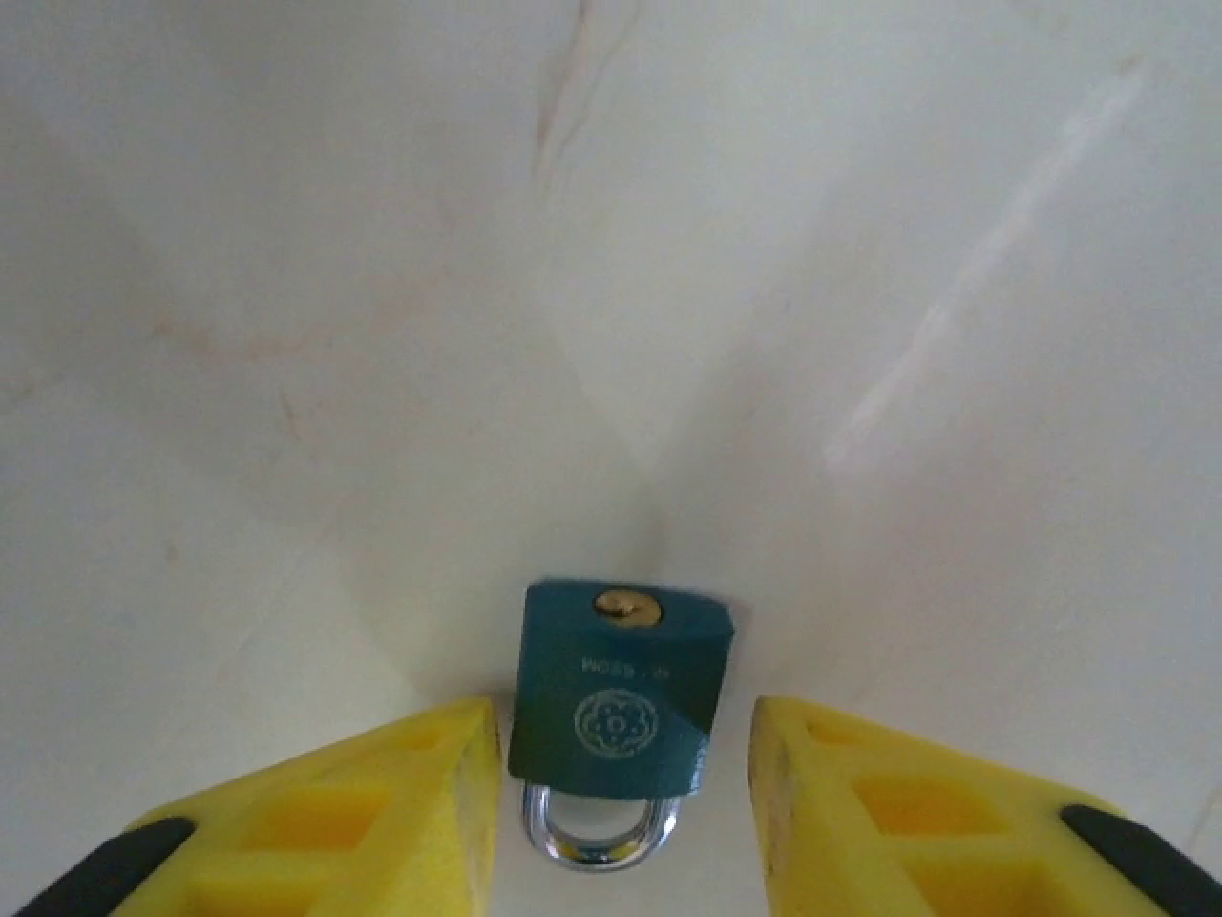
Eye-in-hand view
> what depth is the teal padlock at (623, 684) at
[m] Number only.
0.086
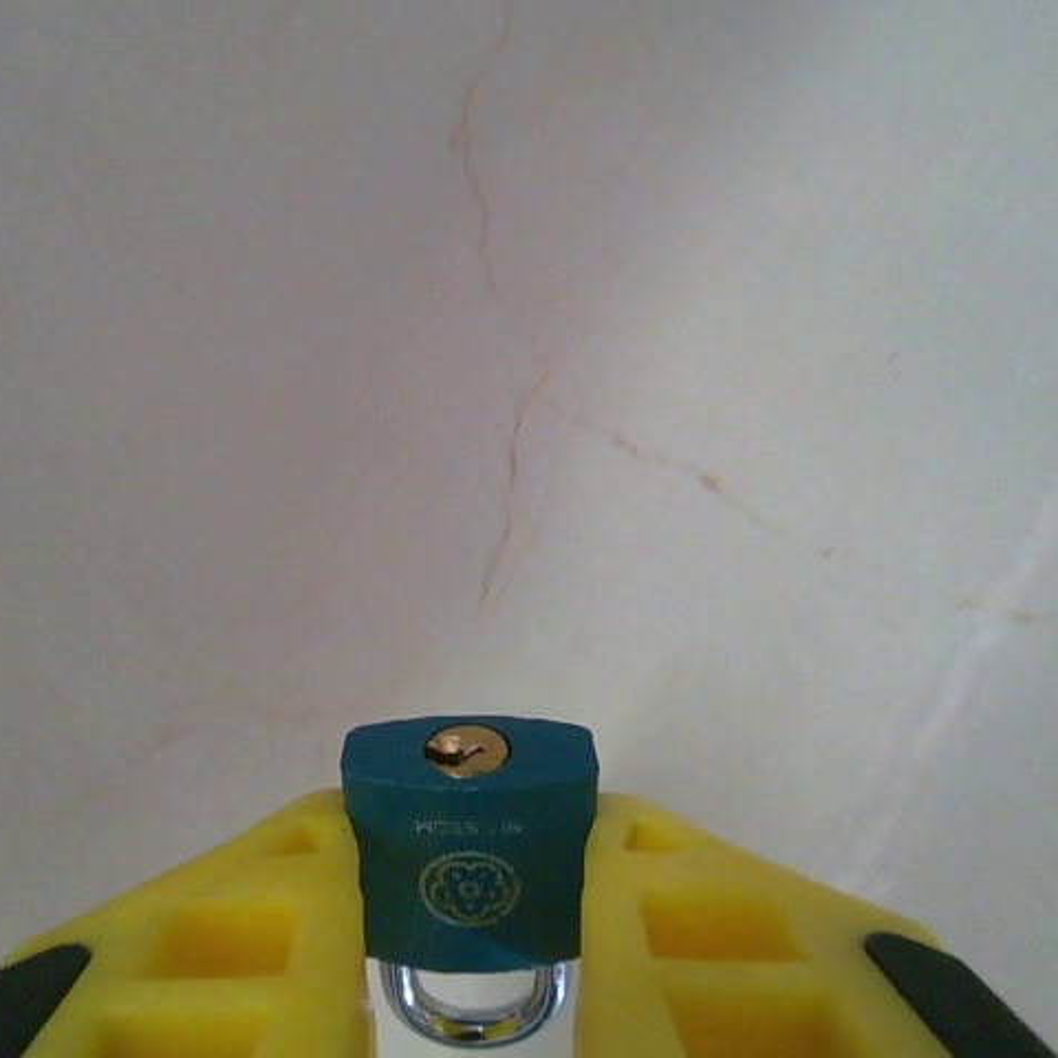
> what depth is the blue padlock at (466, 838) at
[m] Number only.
0.082
